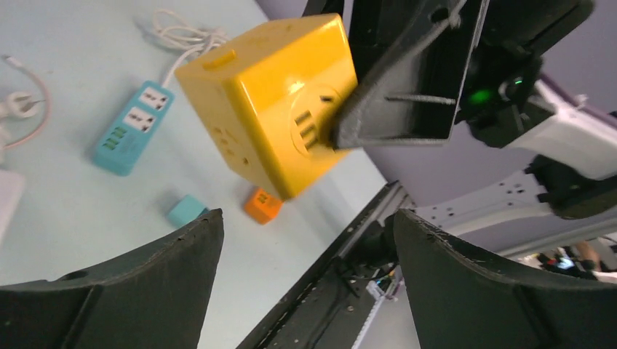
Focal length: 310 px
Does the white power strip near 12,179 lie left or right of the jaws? Left, as far as I can tell.
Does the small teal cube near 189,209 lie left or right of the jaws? Left, as far as I can tell.
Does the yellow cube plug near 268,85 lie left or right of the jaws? Left, as far as I can tell.
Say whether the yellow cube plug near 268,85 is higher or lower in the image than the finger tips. The yellow cube plug near 268,85 is higher in the image.
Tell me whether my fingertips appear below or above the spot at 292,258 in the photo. In the photo, the fingertips are above the spot at 292,258.
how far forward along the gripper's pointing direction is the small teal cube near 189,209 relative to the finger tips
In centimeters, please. 16.3 centimeters or so.
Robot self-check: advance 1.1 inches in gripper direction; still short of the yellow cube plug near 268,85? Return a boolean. false
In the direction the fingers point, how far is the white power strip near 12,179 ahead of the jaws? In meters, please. 0.123 meters or so.
